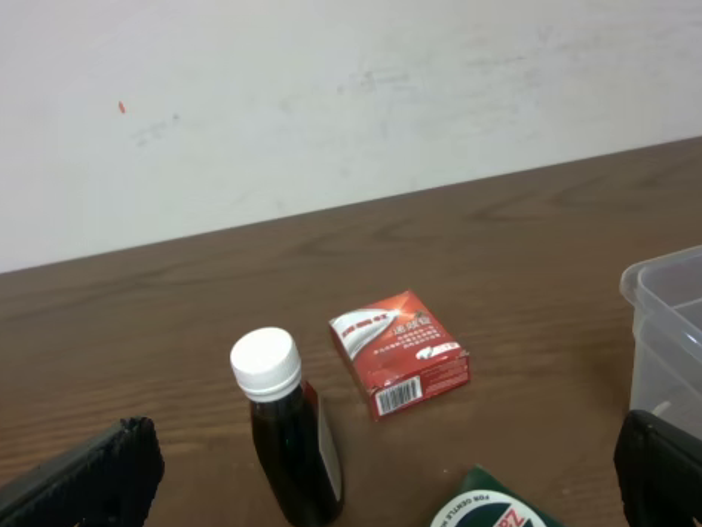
Scanning the photo bottom row first and moving up, which gets encountered later, the bottle at 299,457 or the white cap at 264,357? -> The white cap.
Could the robot's hand more easily wrap fully around the red box at 407,358 than around the white cap at 264,357? -> No.
